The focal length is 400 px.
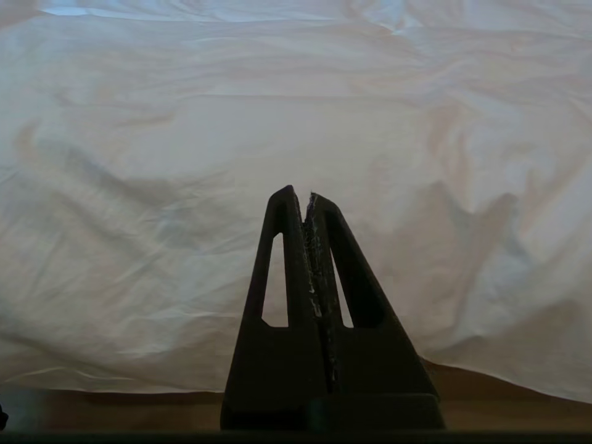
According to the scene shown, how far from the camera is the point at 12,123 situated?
13.82 inches

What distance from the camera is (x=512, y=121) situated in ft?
1.295

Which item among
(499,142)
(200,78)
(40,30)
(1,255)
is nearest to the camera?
(1,255)

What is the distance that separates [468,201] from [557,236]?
0.079 m

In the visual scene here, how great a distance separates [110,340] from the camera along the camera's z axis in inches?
13.75

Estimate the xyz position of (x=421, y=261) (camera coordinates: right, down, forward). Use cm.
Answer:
(10.9, 3.5, 35.3)

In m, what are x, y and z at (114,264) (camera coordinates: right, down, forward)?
(-0.163, 0.038, 0.348)

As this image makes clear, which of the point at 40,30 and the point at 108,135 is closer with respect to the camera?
the point at 108,135

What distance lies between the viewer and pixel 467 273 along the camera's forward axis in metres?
0.365

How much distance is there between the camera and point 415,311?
0.364 meters

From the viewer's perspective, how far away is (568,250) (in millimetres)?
345

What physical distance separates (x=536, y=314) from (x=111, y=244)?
14.91 inches

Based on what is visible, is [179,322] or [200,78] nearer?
[179,322]

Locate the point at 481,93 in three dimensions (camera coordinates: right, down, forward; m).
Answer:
(0.194, -0.134, 0.426)

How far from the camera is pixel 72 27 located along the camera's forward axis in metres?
0.531

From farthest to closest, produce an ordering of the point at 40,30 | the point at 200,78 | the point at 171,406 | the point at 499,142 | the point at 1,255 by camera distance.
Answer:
the point at 171,406 > the point at 40,30 > the point at 200,78 > the point at 499,142 > the point at 1,255

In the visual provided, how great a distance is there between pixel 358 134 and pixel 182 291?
21.3 cm

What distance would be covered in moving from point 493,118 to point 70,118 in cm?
40.4

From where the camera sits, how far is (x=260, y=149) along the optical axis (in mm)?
356

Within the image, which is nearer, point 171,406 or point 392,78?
point 392,78

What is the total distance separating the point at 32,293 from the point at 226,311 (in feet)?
0.552

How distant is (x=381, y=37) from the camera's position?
565mm

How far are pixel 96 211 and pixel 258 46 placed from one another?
0.300 m
